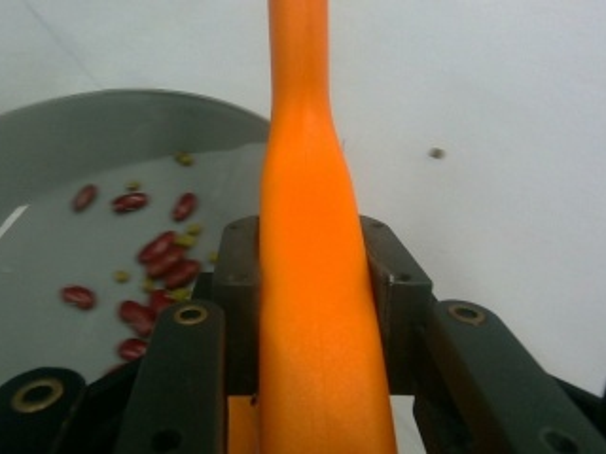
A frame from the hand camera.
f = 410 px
**If you measured from the camera, would the surface at (163, 57) or the surface at (267, 220) be closer?
[1] the surface at (267, 220)
[2] the surface at (163, 57)**
1

**I want the one farther from the camera, the surface at (171, 131) or the surface at (288, 318).
[1] the surface at (288, 318)
[2] the surface at (171, 131)**
2

**What is the distance between the camera and the surface at (27, 129)?
[1] 9.1 centimetres
[2] 16.7 centimetres**
2

**depth from camera for the surface at (260, 69)
[1] 23.5 centimetres
[2] 11.9 centimetres
[3] 46.3 centimetres**
1

**Along the viewing direction, how far away is the surface at (527, 159)?
[1] 19.5 centimetres
[2] 29.9 centimetres**
1

